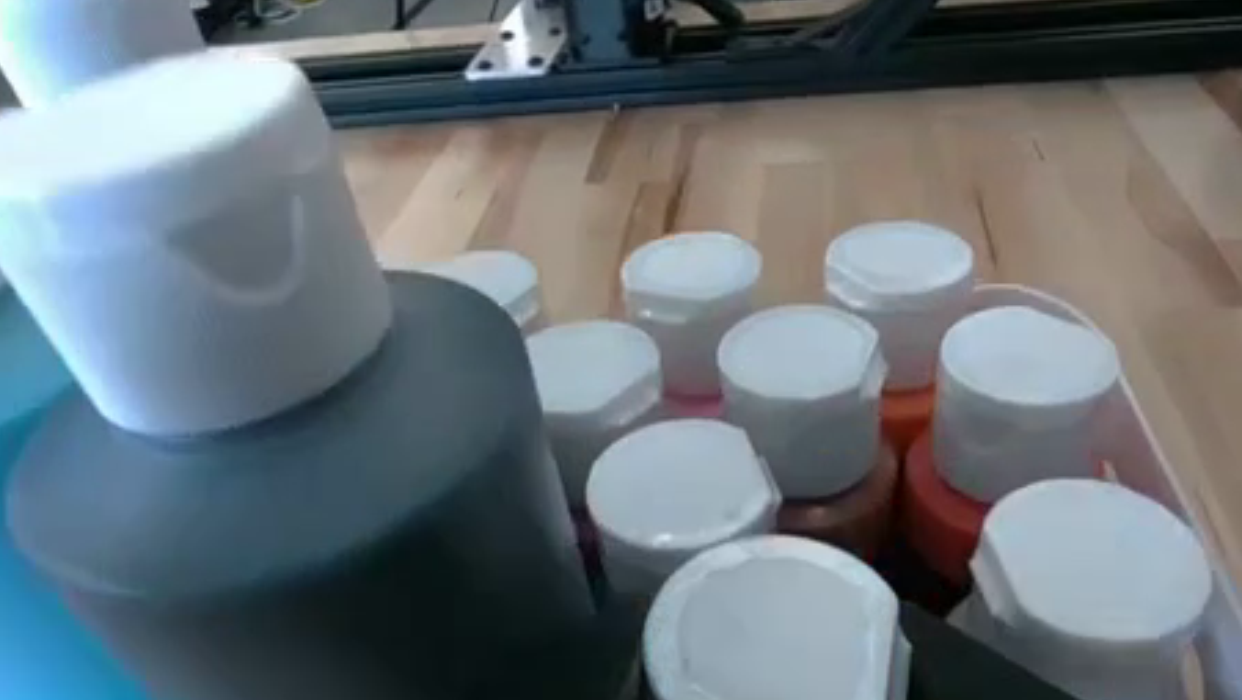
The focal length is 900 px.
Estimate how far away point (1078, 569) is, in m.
0.10
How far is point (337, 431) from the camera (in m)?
0.07
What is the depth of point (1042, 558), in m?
0.11
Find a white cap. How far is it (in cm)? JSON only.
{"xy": [169, 227], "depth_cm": 5.9}
